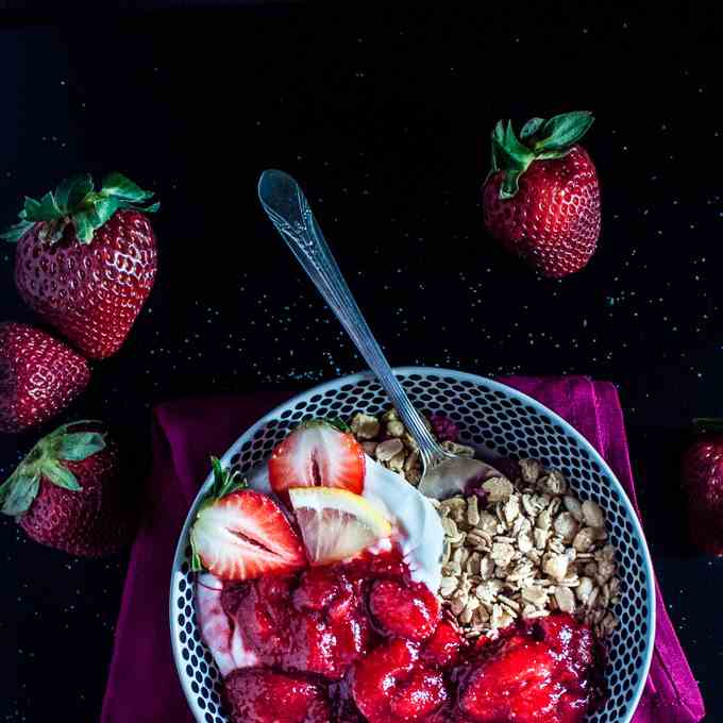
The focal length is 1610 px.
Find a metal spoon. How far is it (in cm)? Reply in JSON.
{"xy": [354, 323], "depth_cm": 47.6}
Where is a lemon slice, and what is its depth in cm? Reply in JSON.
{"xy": [336, 522], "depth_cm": 46.6}
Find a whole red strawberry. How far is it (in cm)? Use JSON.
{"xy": [544, 192], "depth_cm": 46.9}
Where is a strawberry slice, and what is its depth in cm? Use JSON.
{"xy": [242, 533], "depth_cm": 46.3}
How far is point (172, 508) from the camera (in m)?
0.498
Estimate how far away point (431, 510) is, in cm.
47.0
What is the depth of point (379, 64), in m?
0.491
